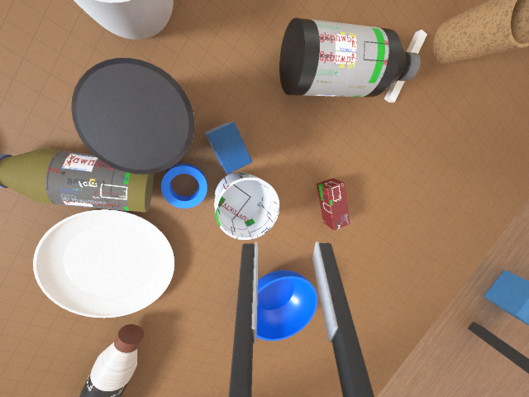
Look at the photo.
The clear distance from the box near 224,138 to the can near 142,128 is 1 cm.
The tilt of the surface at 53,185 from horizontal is 2 deg.
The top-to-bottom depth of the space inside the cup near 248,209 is 5 cm.
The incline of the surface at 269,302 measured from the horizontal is 0 deg.
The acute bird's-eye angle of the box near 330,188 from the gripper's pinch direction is 76 deg.
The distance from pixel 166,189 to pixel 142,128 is 11 cm.
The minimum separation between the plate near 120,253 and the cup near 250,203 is 7 cm.
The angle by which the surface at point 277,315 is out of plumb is 40 deg.
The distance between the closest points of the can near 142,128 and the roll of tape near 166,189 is 1 cm.
